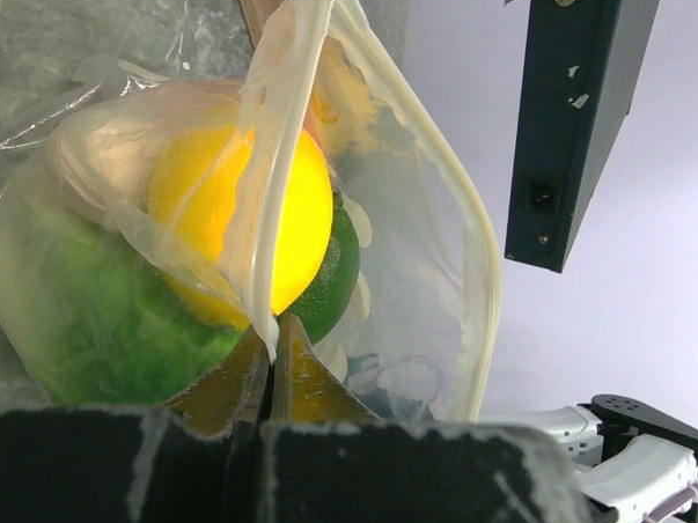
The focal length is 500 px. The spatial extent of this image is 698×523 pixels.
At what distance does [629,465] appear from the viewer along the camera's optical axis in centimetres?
49.6

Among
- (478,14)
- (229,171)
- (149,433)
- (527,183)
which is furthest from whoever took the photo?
(478,14)

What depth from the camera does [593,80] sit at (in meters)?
0.290

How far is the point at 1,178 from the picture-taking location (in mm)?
228

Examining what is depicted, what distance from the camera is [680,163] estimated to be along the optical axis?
781 mm

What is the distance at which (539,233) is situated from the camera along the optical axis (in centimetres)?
37.8

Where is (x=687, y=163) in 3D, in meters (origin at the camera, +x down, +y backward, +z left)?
(-0.144, -0.778, -0.494)

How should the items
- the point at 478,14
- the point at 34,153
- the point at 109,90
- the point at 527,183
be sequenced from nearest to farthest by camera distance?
the point at 34,153 → the point at 109,90 → the point at 527,183 → the point at 478,14

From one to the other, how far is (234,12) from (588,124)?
28.4 centimetres

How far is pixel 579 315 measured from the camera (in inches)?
31.81

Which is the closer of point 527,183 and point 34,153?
point 34,153

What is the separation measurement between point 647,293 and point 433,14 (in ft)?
1.947

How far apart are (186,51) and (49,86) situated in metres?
0.126

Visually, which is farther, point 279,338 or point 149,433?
point 279,338

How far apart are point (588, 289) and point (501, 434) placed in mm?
852

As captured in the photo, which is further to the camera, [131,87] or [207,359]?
[131,87]

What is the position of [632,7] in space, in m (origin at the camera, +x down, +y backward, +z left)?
(-0.146, -0.301, -0.162)

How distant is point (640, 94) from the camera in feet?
2.645

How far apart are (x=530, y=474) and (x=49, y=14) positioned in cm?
30.8

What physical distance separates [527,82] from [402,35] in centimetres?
66.5

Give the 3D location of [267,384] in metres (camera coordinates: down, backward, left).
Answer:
(0.023, -0.093, 0.015)

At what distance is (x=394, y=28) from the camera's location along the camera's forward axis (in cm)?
85.9

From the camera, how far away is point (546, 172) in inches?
13.49
